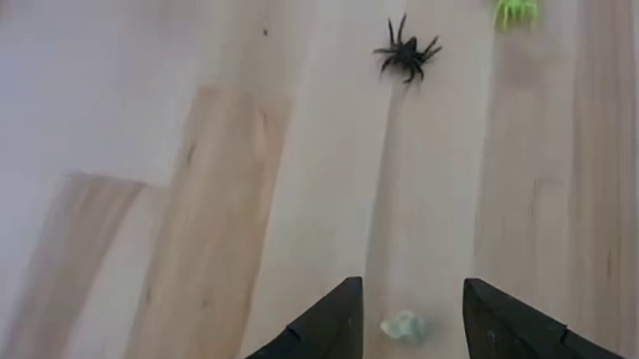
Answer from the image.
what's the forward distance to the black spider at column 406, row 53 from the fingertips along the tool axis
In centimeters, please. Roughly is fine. Around 11 centimeters to go.
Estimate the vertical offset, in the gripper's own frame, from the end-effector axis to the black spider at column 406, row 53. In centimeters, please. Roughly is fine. Move the gripper 7 centimeters up.
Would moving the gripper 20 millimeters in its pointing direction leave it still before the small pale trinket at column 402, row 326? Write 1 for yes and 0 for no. 1
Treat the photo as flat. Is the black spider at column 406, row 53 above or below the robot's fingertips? The black spider at column 406, row 53 appears above the robot's fingertips in the photo.
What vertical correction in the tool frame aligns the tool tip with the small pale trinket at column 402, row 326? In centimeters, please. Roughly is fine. You'd move 4 centimeters down.
